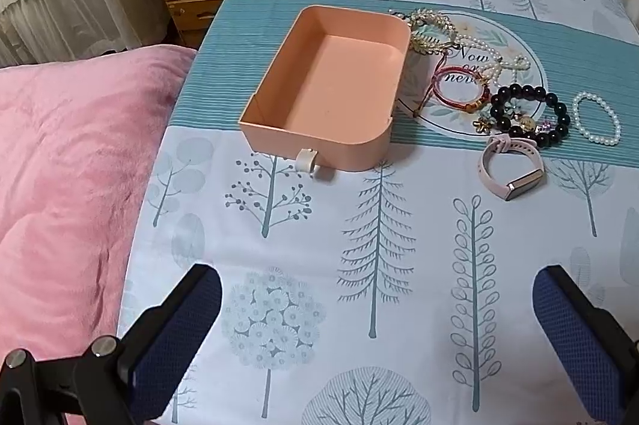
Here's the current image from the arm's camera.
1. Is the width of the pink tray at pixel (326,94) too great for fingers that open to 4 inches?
Yes
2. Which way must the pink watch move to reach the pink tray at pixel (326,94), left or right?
Left
